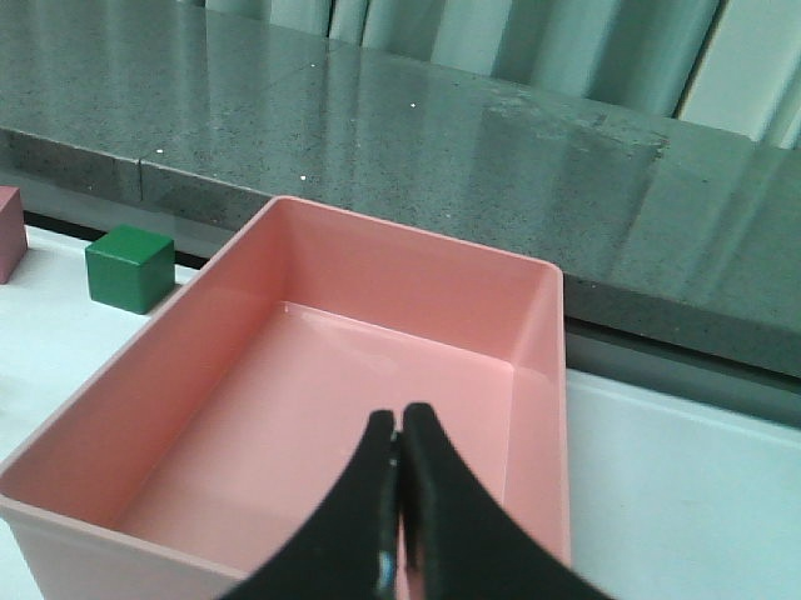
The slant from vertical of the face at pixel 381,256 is 1 deg.
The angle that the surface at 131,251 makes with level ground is 2 deg.
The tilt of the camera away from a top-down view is 56 deg.
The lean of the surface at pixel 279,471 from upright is 89 deg.
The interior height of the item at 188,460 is 9.7 centimetres.
